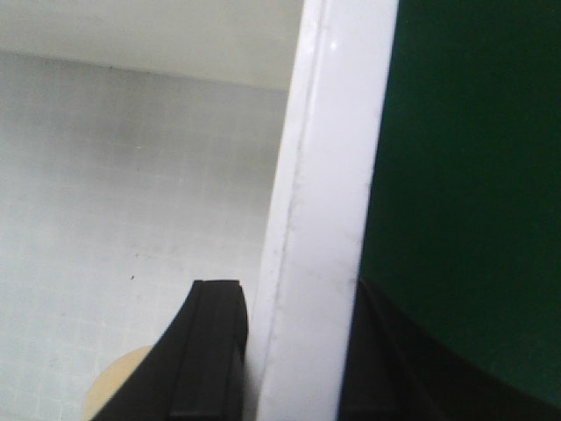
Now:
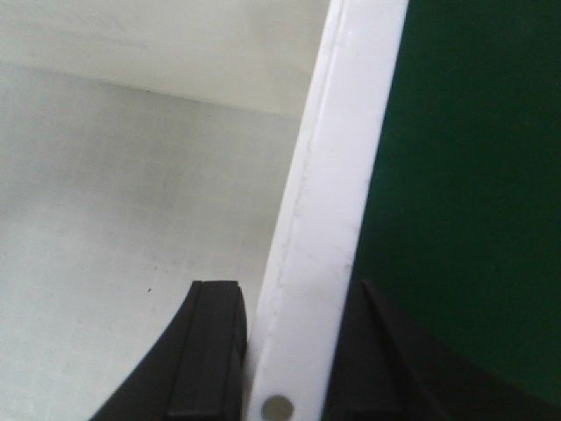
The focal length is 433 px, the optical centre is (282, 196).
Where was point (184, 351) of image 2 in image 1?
on the gripper
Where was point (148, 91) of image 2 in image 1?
[114, 61]
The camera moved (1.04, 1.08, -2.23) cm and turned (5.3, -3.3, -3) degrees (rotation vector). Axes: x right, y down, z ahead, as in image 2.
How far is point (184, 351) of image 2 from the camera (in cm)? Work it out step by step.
In image 1: it moves with the camera, so can't triangulate
Depth by eye ≈ 8.6 cm
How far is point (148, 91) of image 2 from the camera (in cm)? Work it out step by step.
In image 1: (114, 61)
Lens distortion: small
Corrected for the turn = (114, 61) rotated by (-5.3, 3.3, 3) degrees = (152, 98)
Shift in y = 98 - 91 = 7 px, too small to triangulate
Depth by eye ≈ 34.5 cm
